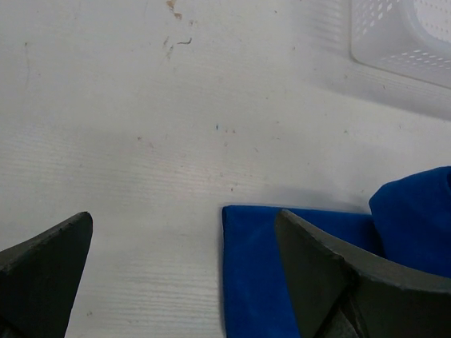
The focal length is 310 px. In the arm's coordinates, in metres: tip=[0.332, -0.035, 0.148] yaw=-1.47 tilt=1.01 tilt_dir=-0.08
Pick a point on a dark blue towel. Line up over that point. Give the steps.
Dark blue towel: pixel (258, 315)
Where the gripper would land: (146, 212)
Error right in the picture ≈ 0.107 m
Error up in the picture ≈ -0.096 m
Picture right, in the arm's axes = (cos(yaw), sin(yaw)) = (cos(-1.47), sin(-1.47)) = (0.101, -0.995)
Picture up, in the arm's axes = (-sin(yaw), cos(yaw)) = (0.995, 0.101)
Move = error right × picture right + error up × picture up = 0.107 × (0.101, -0.995) + (-0.096) × (0.995, 0.101) = (-0.085, -0.116) m
Goal = tip + move = (0.332, -0.035) + (-0.085, -0.116) = (0.247, -0.151) m
Distance to move = √((-0.085)² + (-0.116)²) = 0.144 m
Lined up before the move (within 0.02 m)? 0.144 ≥ 0.02, so no
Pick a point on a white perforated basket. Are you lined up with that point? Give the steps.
White perforated basket: pixel (401, 5)
Where the gripper would land: (146, 212)
Error right in the picture ≈ 0.204 m
Error up in the picture ≈ 0.180 m
Picture right, in the arm's axes = (cos(yaw), sin(yaw)) = (cos(-1.47), sin(-1.47)) = (0.101, -0.995)
Picture up, in the arm's axes = (-sin(yaw), cos(yaw)) = (0.995, 0.101)
Move = error right × picture right + error up × picture up = 0.204 × (0.101, -0.995) + 0.180 × (0.995, 0.101) = (0.200, -0.185) m
Goal = tip + move = (0.332, -0.035) + (0.200, -0.185) = (0.532, -0.220) m
Distance to move = √(0.200² + (-0.185)²) = 0.272 m
Lined up (within 0.02 m)? 0.272 ≥ 0.02, so no
